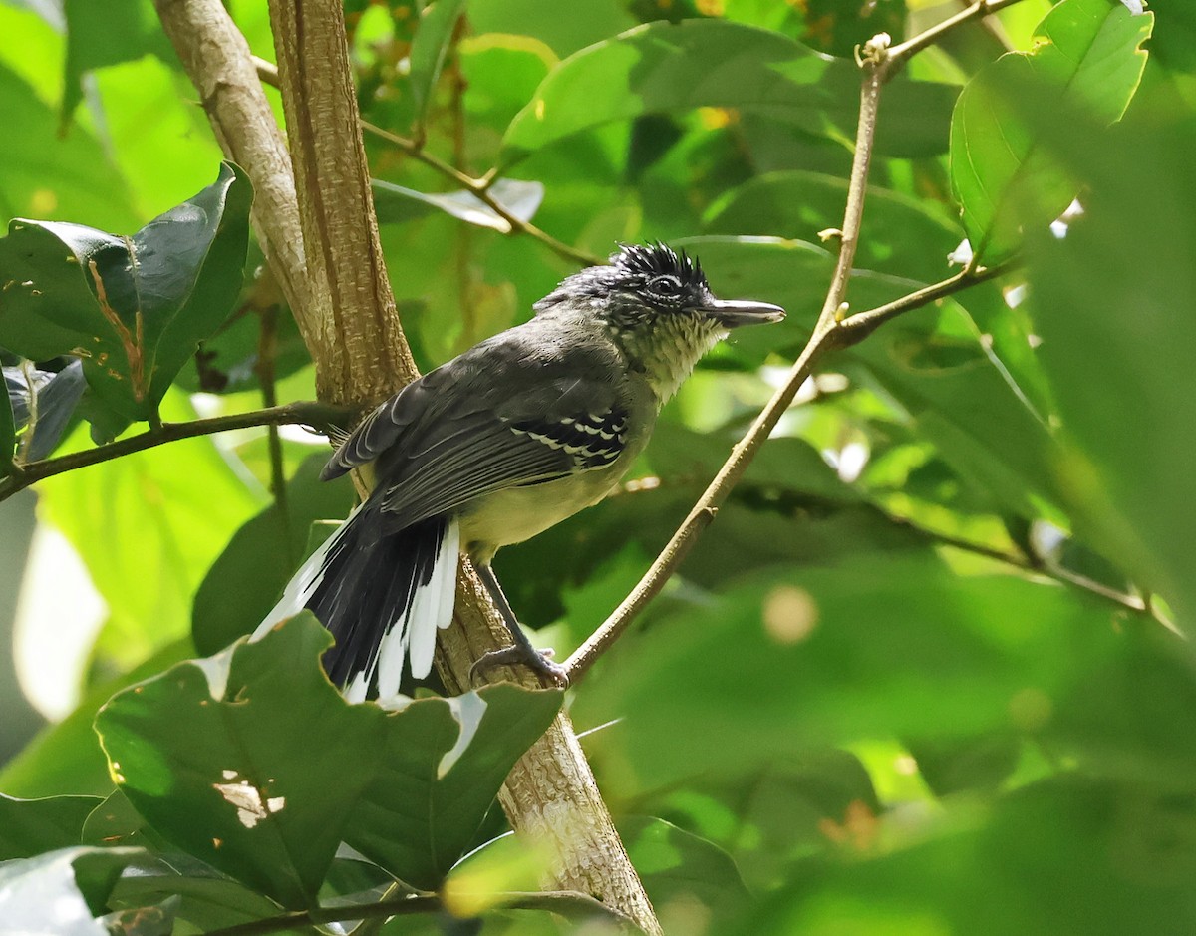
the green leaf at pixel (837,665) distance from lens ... 426 mm
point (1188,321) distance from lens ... 411 mm
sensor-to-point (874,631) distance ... 427 mm
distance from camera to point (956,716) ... 428 mm
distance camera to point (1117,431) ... 410 mm
